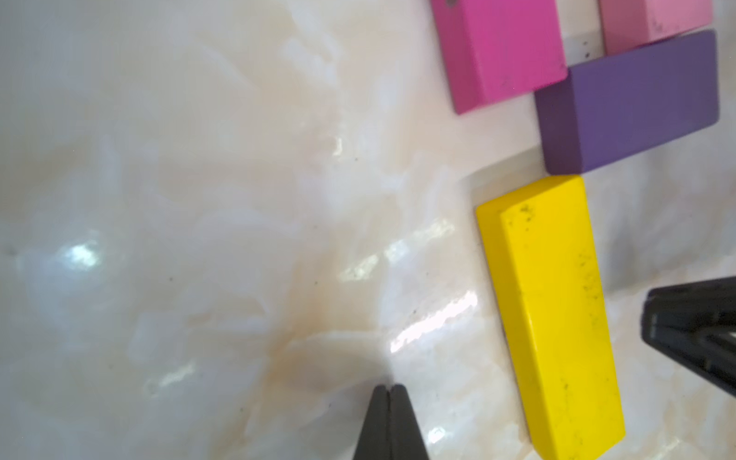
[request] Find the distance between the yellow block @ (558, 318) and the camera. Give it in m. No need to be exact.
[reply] 0.09 metres.
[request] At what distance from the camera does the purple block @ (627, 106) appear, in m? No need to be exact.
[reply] 0.09 metres.
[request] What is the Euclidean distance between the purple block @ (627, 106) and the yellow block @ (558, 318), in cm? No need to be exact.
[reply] 6 centimetres.
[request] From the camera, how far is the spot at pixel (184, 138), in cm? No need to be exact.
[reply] 8 centimetres.
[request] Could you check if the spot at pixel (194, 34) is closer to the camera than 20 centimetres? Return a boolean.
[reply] True
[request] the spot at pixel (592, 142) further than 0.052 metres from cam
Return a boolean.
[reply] True
